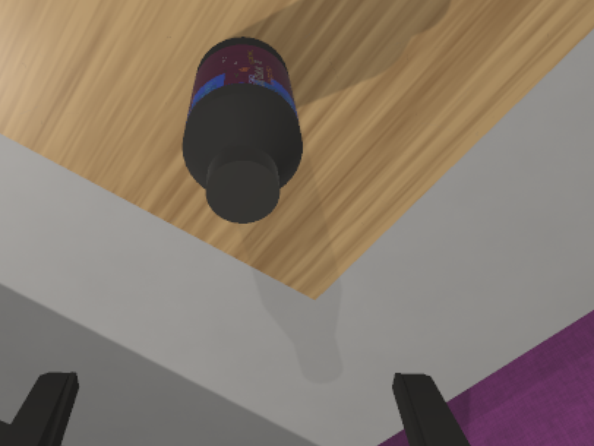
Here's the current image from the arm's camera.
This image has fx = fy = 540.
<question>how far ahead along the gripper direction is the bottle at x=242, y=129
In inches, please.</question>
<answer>The axial distance from the jaws to the bottle at x=242, y=129 is 4.6in.</answer>
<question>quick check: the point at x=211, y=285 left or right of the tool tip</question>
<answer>Relative to my fingers, the point at x=211, y=285 is on my left.</answer>
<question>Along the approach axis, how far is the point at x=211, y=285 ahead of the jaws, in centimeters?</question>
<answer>To be level with the point at x=211, y=285, the gripper must still advance 22.6cm.</answer>
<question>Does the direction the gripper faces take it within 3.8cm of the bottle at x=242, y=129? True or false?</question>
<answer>True.</answer>
